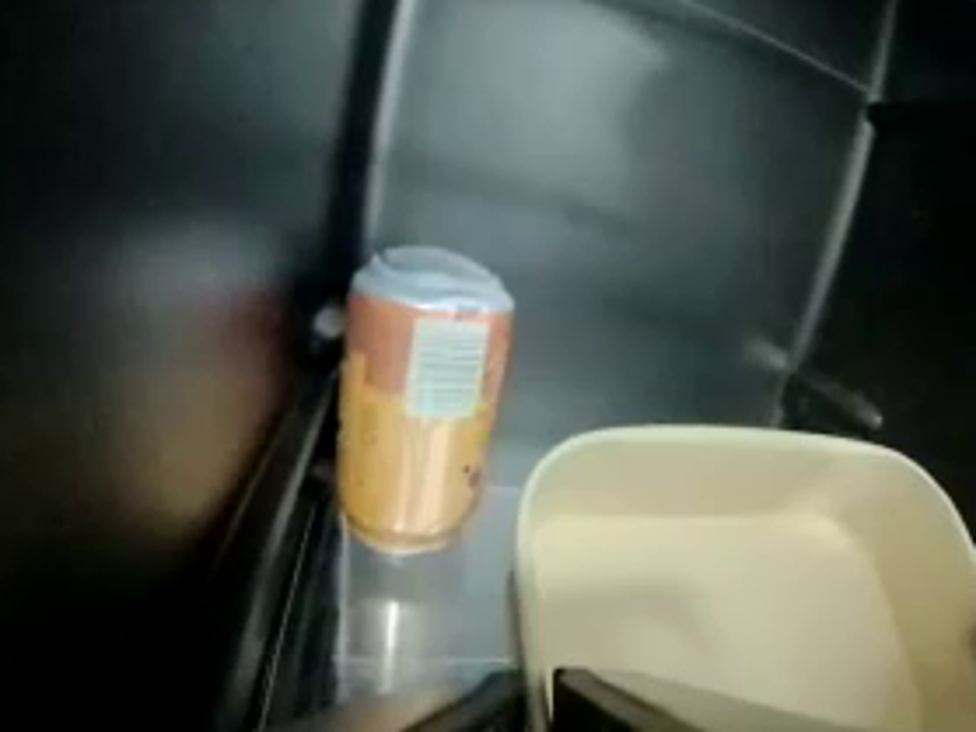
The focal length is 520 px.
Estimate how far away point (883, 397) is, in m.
0.269
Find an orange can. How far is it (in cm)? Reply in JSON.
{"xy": [428, 316], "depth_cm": 17.2}
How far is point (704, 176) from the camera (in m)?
0.267
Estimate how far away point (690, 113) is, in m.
0.251
